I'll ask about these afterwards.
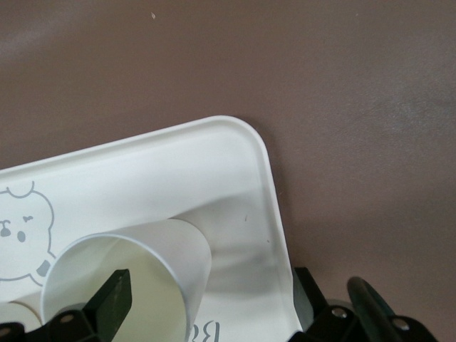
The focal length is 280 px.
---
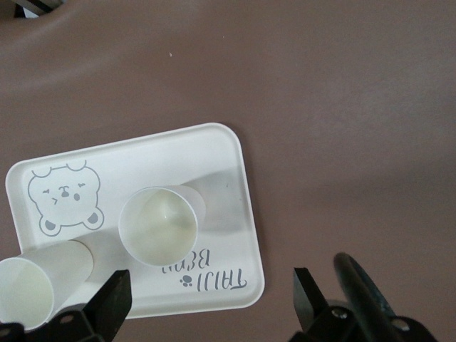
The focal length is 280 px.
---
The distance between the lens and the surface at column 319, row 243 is 323 millimetres.
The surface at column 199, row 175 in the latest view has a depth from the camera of 330 millimetres.
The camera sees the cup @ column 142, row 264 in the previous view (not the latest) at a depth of 206 millimetres.
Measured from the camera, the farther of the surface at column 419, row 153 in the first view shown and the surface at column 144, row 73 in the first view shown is the surface at column 144, row 73 in the first view shown.
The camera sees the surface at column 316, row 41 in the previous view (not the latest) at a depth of 190 millimetres.
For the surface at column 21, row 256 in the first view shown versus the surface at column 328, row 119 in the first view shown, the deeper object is the surface at column 21, row 256 in the first view shown.
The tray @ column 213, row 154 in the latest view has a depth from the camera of 325 millimetres.
